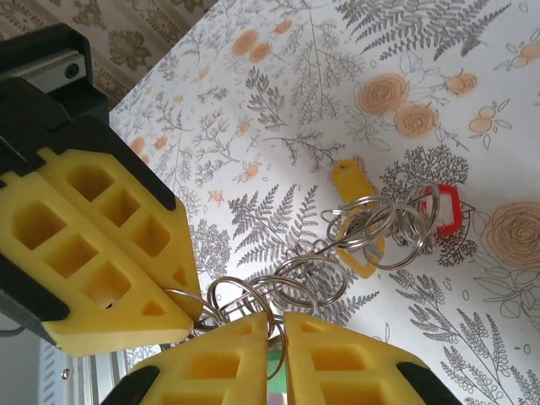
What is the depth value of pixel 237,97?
Approximately 37.0 cm
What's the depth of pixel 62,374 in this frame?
Approximately 33.4 cm
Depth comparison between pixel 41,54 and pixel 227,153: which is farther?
Pixel 227,153
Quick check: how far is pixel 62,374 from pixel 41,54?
Approximately 34.7 cm
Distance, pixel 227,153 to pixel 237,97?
Approximately 7.4 cm
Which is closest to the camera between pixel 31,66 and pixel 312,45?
Pixel 31,66
